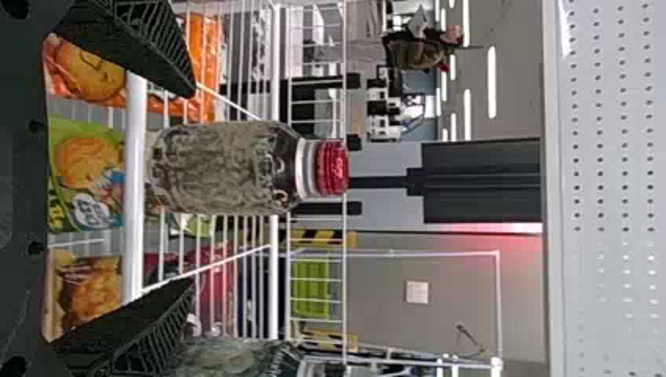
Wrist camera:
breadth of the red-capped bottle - 6.2 centimetres.
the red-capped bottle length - 13.4 centimetres.
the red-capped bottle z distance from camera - 21.4 centimetres.
